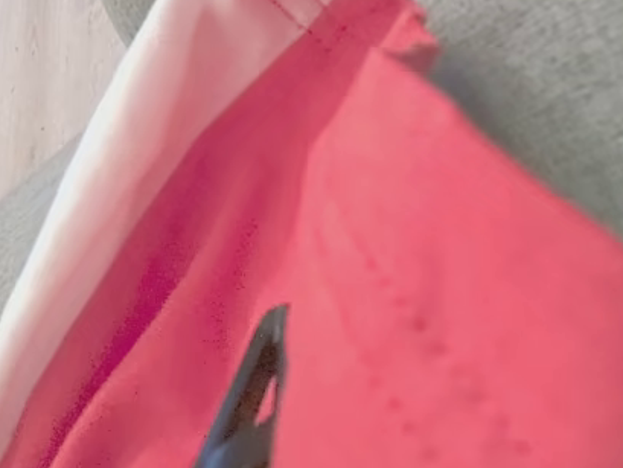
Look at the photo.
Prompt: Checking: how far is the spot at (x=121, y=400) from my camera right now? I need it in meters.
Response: ~0.117 metres

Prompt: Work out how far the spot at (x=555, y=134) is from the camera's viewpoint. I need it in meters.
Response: ~0.112 metres

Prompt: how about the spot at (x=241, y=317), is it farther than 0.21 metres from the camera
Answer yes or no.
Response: No

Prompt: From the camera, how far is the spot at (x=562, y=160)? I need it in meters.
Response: ~0.109 metres

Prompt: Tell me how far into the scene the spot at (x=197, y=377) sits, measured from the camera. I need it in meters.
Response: ~0.118 metres

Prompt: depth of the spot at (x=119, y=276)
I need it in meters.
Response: ~0.122 metres

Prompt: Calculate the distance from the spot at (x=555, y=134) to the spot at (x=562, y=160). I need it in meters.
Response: ~0.005 metres

